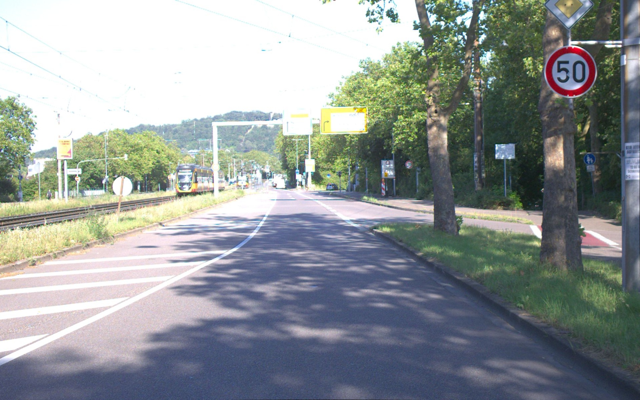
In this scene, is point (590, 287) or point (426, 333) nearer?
point (426, 333)

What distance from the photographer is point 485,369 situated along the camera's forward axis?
9.47m

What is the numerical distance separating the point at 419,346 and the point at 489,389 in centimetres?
223

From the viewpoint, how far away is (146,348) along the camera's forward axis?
1055cm

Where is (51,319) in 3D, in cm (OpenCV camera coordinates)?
(-298, 137, 1280)

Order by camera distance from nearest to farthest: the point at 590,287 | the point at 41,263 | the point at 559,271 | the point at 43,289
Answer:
the point at 590,287 → the point at 559,271 → the point at 43,289 → the point at 41,263

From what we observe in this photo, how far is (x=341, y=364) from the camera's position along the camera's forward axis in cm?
971

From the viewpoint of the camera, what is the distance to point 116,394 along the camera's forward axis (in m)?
8.35

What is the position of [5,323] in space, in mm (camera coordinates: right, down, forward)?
(-3387, 1372, 12395)

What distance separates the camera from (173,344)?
429 inches

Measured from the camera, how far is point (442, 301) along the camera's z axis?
14935mm

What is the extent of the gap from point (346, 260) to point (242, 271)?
323 cm

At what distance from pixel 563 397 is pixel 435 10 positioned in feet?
63.7

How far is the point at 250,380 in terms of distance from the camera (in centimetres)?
883

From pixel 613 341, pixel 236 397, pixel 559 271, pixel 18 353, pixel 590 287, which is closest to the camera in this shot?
pixel 236 397

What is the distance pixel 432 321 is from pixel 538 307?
47.1 inches

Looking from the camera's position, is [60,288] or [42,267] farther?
[42,267]

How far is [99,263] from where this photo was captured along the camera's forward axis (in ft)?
70.5

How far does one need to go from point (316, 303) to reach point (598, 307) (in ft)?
13.5

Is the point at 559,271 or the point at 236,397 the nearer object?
the point at 236,397

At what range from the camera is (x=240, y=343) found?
10.9 m

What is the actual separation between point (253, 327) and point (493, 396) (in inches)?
167

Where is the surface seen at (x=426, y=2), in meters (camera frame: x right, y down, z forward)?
(2.54, -4.50, 26.75)
